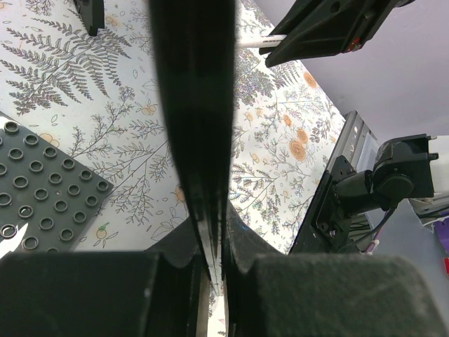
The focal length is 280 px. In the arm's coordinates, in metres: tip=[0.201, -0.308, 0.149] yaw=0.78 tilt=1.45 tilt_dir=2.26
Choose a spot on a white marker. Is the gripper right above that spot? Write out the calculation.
White marker: at (273, 40)
Spot straight below the gripper: (131, 252)
Gap right in the picture ~ 0.057 m
Gap up in the picture ~ 0.184 m
Picture right, in the arm's axes = (cos(yaw), sin(yaw)) = (cos(0.78), sin(0.78)) = (0.711, 0.703)
Picture up, in the arm's axes = (-sin(yaw), cos(yaw)) = (-0.703, 0.711)
Move = gap right * picture right + gap up * picture up = 0.057 * (0.711, 0.703) + 0.184 * (-0.703, 0.711) = (-0.089, 0.171) m
Goal = tip + move = (0.201, -0.308) + (-0.089, 0.171) = (0.112, -0.137) m
Length of the move = sqrt((-0.089)**2 + 0.171**2) = 0.193 m
Lined up (within 0.02 m)? 0.193 >= 0.02, so no
